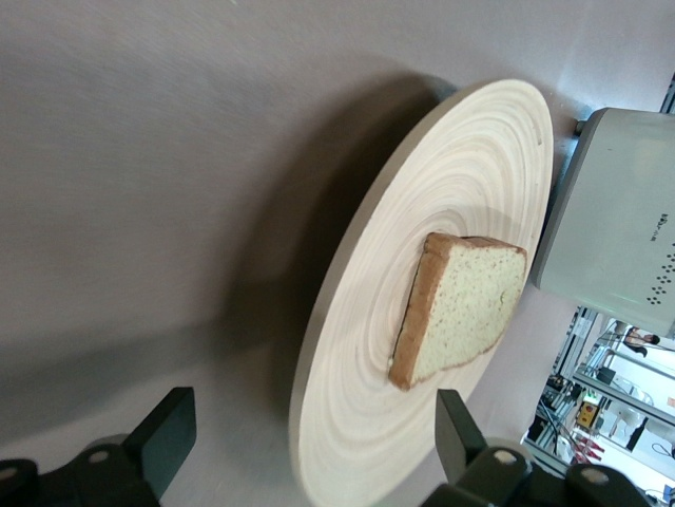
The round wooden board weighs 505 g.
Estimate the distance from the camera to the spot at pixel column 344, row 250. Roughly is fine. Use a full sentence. The spot at pixel column 344, row 250 has a depth from the camera of 17 cm.
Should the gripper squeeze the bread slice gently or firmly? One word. Gently
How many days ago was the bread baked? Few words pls Can't tell from the photo
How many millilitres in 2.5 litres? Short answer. 2500 ml
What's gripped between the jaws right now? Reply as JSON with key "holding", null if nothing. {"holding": null}
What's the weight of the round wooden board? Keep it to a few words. 505 g
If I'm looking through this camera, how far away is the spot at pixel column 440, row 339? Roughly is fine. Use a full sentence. The distance between the lens and the spot at pixel column 440, row 339 is 31 cm.
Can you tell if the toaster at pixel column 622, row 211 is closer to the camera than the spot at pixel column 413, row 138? No
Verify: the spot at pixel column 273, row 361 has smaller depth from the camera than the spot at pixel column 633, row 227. Yes
